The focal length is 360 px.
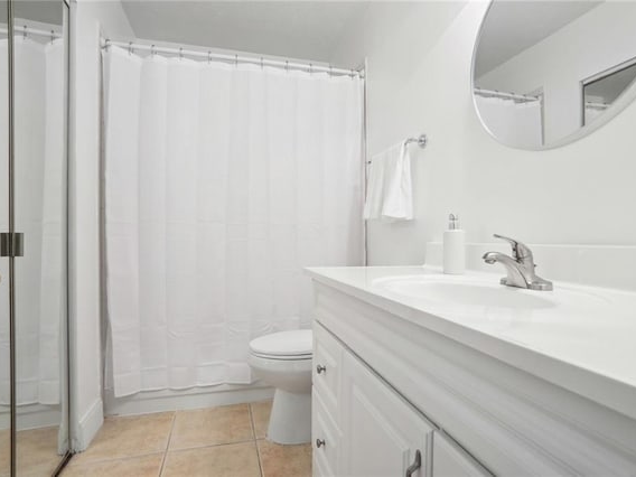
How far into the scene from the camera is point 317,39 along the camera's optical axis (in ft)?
8.38

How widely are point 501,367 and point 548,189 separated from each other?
2.29 ft

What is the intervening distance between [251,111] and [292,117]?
0.24 meters

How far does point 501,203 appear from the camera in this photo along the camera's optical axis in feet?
3.61

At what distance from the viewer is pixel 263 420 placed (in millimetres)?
1860

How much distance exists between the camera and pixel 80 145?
1.56m

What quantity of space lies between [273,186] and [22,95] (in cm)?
116

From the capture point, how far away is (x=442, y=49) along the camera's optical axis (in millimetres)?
1372

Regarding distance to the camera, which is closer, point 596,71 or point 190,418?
point 596,71

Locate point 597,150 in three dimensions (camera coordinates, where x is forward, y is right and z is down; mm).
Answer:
(817, 641, -201)

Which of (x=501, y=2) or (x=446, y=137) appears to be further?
(x=446, y=137)

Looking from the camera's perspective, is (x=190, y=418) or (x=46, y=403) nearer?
(x=46, y=403)

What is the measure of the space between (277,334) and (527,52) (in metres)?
1.52

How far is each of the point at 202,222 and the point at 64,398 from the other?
974 millimetres

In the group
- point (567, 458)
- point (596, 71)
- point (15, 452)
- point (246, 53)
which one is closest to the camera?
point (567, 458)

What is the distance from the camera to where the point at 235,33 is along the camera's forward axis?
2473 mm

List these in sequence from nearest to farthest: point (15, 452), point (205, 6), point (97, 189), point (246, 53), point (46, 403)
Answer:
point (15, 452), point (46, 403), point (97, 189), point (205, 6), point (246, 53)

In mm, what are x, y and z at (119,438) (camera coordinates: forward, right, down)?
(1684, -936, 942)

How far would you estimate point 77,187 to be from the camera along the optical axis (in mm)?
1539

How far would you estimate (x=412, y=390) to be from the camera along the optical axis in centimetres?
63

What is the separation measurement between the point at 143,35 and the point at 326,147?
1582 millimetres

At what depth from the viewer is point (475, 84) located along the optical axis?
119 centimetres

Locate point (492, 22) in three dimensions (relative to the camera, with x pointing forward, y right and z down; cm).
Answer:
(111, 54, -67)
